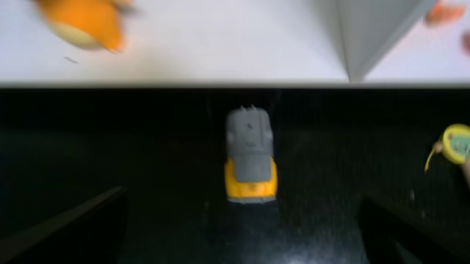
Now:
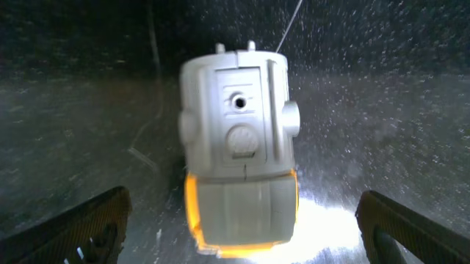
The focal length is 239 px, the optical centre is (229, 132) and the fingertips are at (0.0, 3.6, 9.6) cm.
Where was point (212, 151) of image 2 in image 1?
[240, 143]
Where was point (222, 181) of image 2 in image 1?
[243, 154]
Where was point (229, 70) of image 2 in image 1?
[245, 115]
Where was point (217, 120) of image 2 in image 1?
[242, 132]
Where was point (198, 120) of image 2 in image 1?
[234, 133]
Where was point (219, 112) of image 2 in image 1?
[242, 130]
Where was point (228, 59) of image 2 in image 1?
[244, 111]
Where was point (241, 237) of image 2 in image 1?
[250, 175]
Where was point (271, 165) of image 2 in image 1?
[261, 149]
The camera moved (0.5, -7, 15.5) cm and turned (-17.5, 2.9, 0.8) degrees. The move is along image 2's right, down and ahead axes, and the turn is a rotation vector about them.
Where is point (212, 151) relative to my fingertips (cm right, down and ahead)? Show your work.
Same point in image 1: (240, 143)
Lens distortion: small
With the camera's turn undone = (240, 143) rotated by (17.5, -2.9, -0.8) degrees = (228, 69)
Parallax in y = 69 - 151 = -82 px
Pixels from centre = 69 - 132 = -63 px
Depth = (focal length * move down - pixels from centre * move ahead) / parallax = (239 * (-7) - (-63) * 15.5) / (-82) = (-1673 - (-976.5)) / (-82) = -696.5 / (-82) = 8.5 cm
Right of the camera = (x - centre x) * depth / focal length = (212 - 229) * 8.5 / 239 = -0.6 cm
Down from the camera = (y - centre y) * depth / focal length = (151 - 132) * 8.5 / 239 = 0.7 cm
Offset = (right, down, depth) - fingertips = (-0.6, 0.7, 8.5) - (0.0, 3.6, 9.6) = (-0.6, -2.9, -1.1) cm
Between the fingers? no
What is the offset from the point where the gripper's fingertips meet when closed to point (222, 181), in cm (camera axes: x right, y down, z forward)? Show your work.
Same point in image 1: (243, 154)
Lens distortion: small
With the camera's turn undone = (243, 154) rotated by (17.5, -2.9, -0.8) degrees = (231, 80)
Parallax in y = 80 - 181 = -101 px
Pixels from centre = 80 - 132 = -52 px
Depth = (focal length * move down - pixels from centre * move ahead) / parallax = (239 * (-7) - (-52) * 15.5) / (-101) = (-1673 - (-806)) / (-101) = -867 / (-101) = 8.6 cm
Right of the camera = (x - centre x) * depth / focal length = (222 - 229) * 8.6 / 239 = -0.3 cm
Down from the camera = (y - centre y) * depth / focal length = (181 - 132) * 8.6 / 239 = 1.8 cm
Offset = (right, down, depth) - fingertips = (-0.3, 1.8, 8.6) - (0.0, 3.6, 9.6) = (-0.3, -1.8, -1.0) cm
Between the fingers? no
